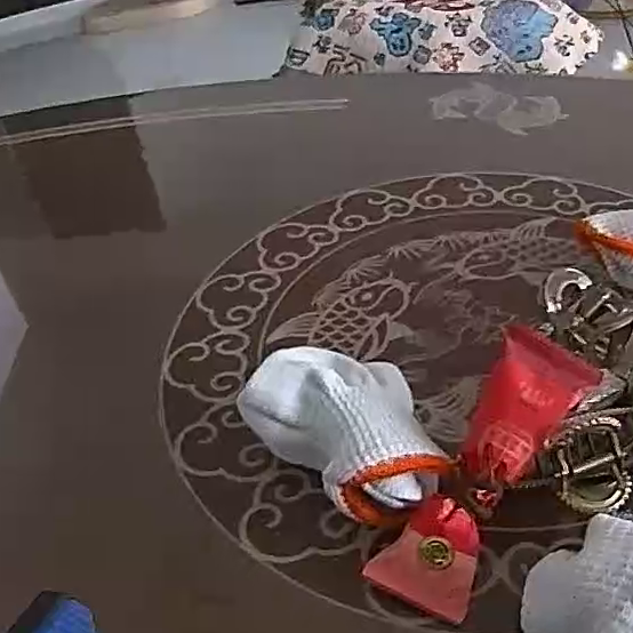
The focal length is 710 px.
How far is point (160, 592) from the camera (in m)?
0.281
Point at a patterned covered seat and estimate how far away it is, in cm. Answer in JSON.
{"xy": [458, 23], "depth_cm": 79.7}
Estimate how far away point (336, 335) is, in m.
0.375
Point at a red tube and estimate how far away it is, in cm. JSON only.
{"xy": [521, 406], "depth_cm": 26.7}
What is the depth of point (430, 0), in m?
0.828
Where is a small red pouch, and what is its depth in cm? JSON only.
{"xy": [430, 560], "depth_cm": 26.2}
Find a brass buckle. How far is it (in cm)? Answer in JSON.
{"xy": [590, 463], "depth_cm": 26.4}
